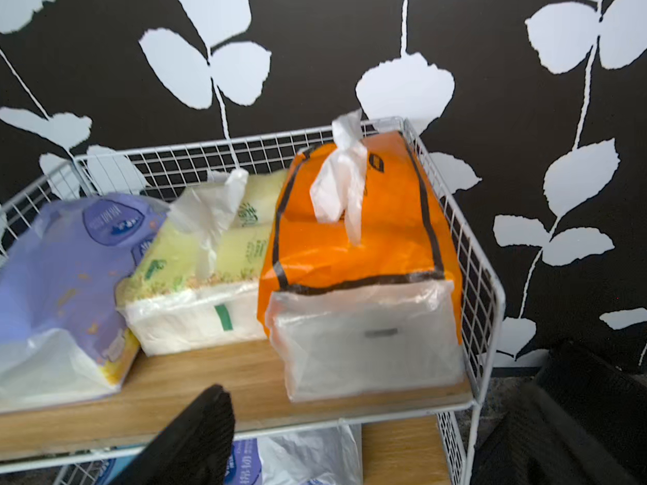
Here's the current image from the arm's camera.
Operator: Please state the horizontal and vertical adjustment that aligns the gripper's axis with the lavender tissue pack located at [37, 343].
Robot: left: 155 mm, then down: 39 mm
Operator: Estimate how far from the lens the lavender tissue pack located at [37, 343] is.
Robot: about 161 mm
